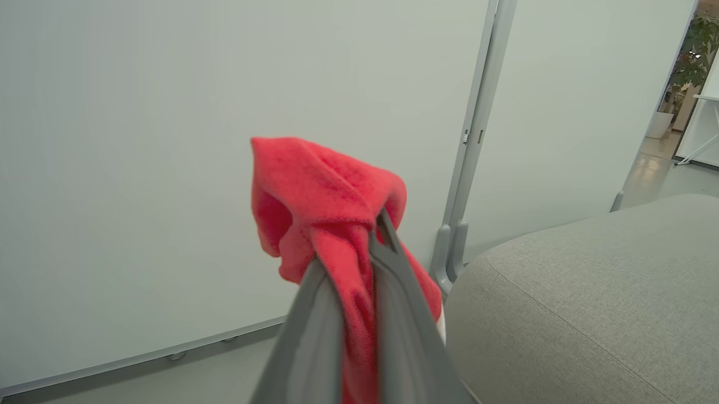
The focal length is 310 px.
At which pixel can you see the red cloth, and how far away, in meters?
[318, 188], 0.080 meters

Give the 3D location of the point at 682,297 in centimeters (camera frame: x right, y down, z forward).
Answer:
(45.9, 13.8, 42.4)

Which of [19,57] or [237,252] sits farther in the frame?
[237,252]

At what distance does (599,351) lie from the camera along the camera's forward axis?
0.381 m

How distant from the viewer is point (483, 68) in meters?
0.687

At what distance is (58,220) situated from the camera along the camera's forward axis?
41.8 centimetres

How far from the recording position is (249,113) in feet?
1.589

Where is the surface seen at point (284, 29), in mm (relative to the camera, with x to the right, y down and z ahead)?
(-114, -267, 453)

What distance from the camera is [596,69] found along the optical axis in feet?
2.855

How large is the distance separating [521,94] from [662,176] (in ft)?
10.990

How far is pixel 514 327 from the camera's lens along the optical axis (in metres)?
0.460

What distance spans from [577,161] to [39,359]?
1.458 meters

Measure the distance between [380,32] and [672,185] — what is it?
3.589 meters

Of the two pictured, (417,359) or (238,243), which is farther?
(238,243)

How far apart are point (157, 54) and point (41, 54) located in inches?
5.14

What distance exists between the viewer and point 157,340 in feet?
1.885

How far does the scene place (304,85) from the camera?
0.508m

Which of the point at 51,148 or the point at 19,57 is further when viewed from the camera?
the point at 51,148
